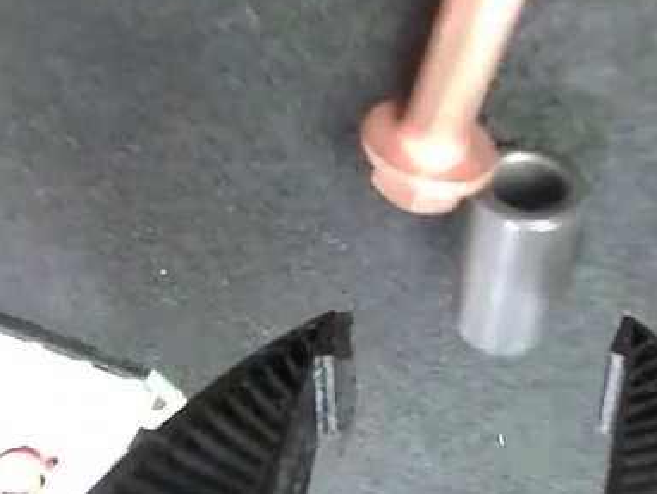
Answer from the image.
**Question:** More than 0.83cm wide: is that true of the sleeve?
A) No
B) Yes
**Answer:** B

